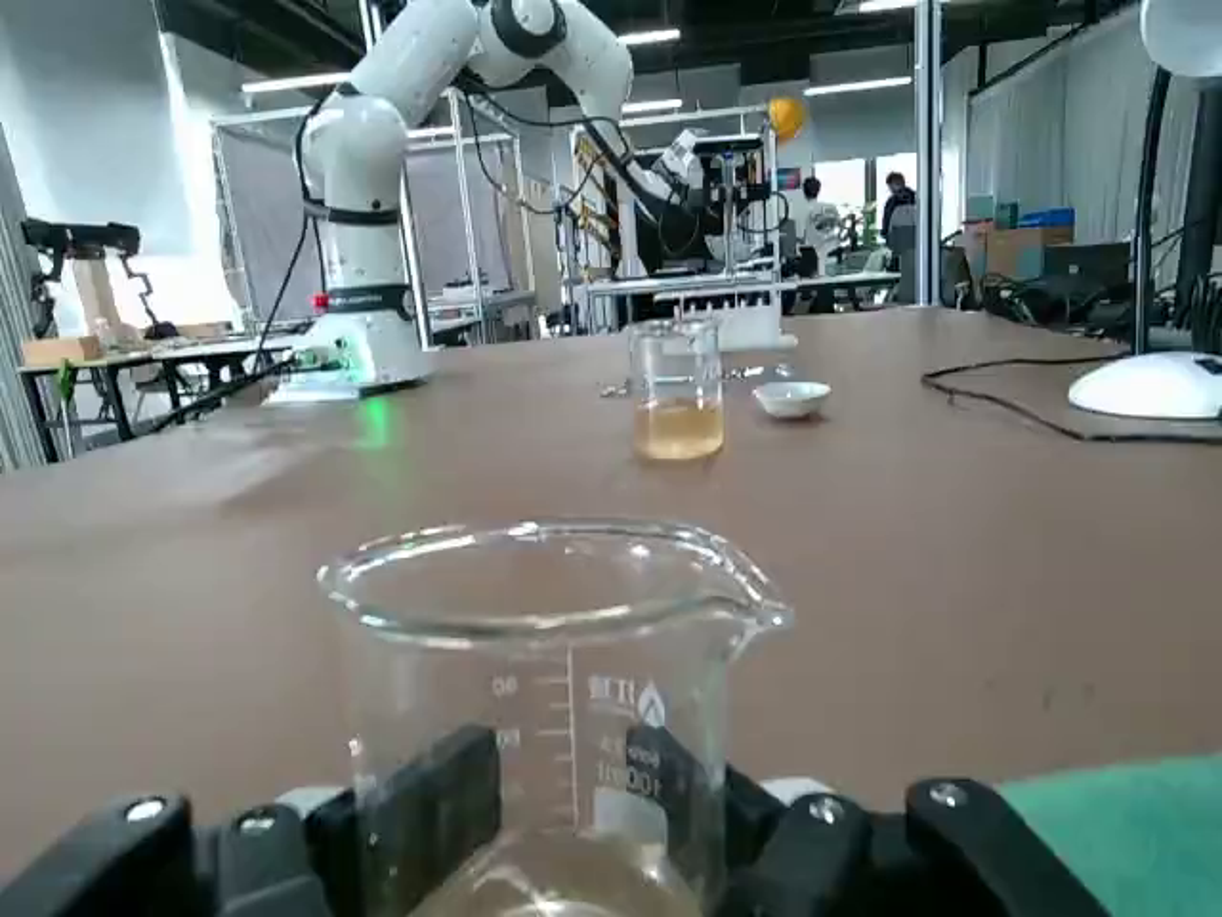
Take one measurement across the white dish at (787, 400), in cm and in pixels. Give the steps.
True span ≈ 5.5 cm
Edges: (758, 401), (821, 401)
Span in the image = 821 − 758 = 63 px
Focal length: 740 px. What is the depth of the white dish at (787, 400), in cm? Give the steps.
Depth = focal length × true span / span in the image = 740 × 5.5 / 63 = 64.6 cm
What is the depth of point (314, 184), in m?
0.99
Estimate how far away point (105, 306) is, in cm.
305.6
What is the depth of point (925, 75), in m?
1.49
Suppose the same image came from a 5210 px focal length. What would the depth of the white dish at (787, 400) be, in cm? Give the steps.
Depth = focal length × true span / span in the image = 5210 × 5.5 / 63 = 454.8 cm
